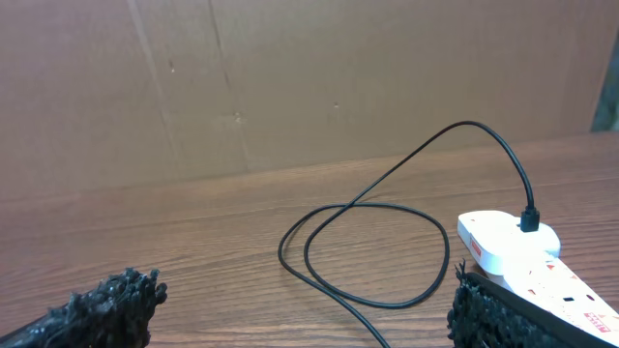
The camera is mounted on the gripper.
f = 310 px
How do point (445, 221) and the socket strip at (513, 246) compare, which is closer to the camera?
The socket strip at (513, 246)
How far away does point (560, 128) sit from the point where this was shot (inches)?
23.2 in
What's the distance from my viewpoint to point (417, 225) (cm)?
41.3 cm
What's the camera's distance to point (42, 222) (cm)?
58.3 cm
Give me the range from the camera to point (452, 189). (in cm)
47.9 cm
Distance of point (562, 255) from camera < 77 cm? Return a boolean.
True
